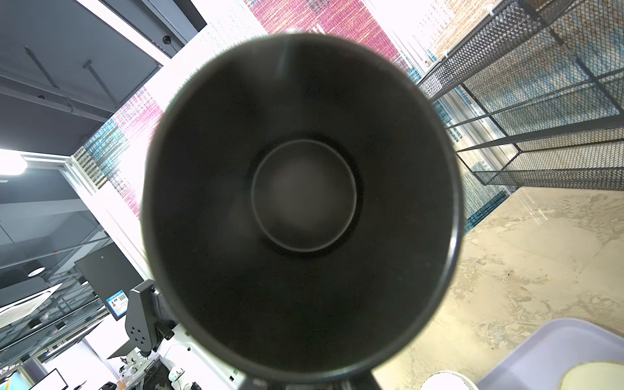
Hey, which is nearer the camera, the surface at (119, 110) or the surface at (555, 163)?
the surface at (555, 163)
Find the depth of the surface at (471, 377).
0.333 metres
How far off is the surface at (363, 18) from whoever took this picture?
0.658 metres
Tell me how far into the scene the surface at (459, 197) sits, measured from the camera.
0.062 metres
